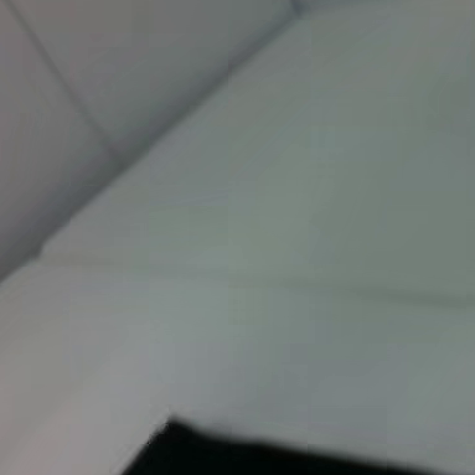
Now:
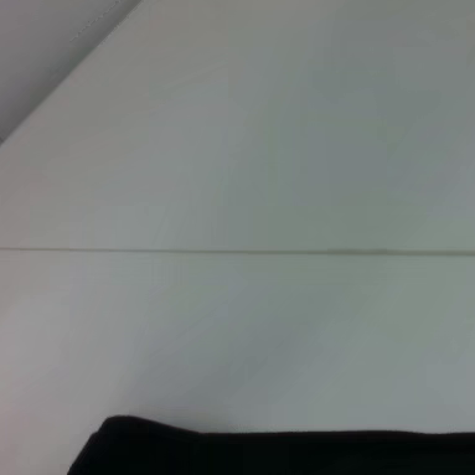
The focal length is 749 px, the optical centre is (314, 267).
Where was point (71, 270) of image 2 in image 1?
[184, 291]
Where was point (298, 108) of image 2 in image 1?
[403, 156]
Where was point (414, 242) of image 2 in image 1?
out of view
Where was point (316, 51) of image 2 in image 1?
[424, 103]
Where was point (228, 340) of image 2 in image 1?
[327, 370]
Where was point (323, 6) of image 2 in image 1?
[432, 60]
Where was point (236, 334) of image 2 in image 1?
[335, 365]
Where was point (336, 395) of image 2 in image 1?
[427, 431]
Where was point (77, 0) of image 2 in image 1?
[201, 39]
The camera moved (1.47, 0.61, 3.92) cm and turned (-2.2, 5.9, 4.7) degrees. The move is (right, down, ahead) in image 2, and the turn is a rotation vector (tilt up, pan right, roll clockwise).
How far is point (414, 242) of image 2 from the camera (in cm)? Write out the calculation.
Match in image 1: out of view, so can't triangulate
Estimated depth ≈ 44.8 cm
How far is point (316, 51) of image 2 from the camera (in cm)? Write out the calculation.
Match in image 1: (424, 103)
Lens distortion: small
Without the rotation = (424, 103) rotated by (2.2, -5.9, -4.7) degrees = (332, 69)
Shift in y = 69 - 51 = 18 px
Pixels from centre = 69 - 267 = -198 px
Depth = (focal length · move down - pixels from centre · move ahead) / shift = (749 · 0.61 - (-198) · 3.92) / 18 = (456.89 - (-776.16)) / 18 = 1233.05 / 18 = 68.5 cm
